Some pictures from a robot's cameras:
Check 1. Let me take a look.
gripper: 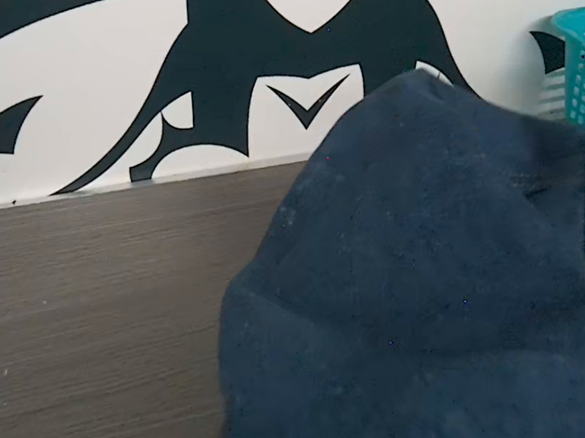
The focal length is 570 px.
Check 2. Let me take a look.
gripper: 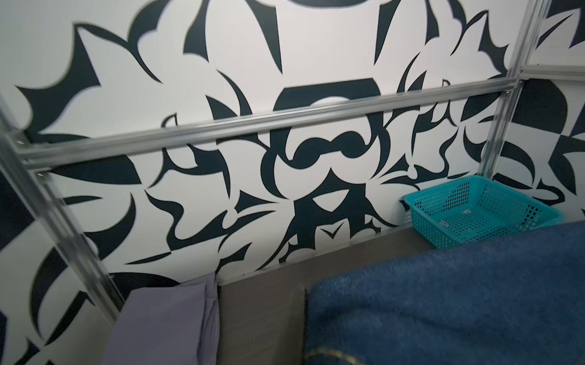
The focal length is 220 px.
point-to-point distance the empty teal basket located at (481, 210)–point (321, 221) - 0.595 m
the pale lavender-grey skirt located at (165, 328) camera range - 0.487 m
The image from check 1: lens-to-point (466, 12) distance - 0.563 m
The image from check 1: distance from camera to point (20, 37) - 0.433 m
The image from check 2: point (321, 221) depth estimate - 0.694 m
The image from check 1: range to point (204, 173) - 0.564 m
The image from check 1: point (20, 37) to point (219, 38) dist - 0.169 m
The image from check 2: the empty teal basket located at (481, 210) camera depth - 0.771 m
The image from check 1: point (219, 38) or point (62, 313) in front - point (62, 313)
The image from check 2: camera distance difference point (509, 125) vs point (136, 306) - 0.148 m
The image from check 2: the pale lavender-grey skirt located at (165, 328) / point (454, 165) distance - 0.932 m
